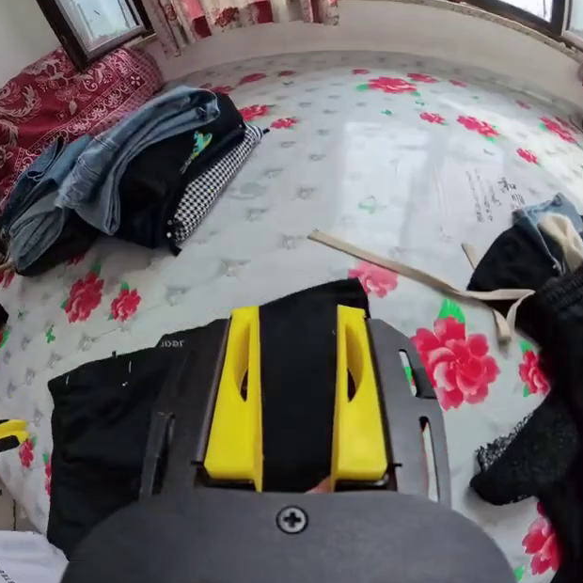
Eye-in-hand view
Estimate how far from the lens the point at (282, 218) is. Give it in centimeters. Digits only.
56.1
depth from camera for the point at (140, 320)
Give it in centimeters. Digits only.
49.1
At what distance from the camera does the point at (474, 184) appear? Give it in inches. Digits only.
21.6
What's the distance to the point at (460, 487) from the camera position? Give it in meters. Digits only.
0.269
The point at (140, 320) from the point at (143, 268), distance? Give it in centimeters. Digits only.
13.9
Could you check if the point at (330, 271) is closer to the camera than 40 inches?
yes
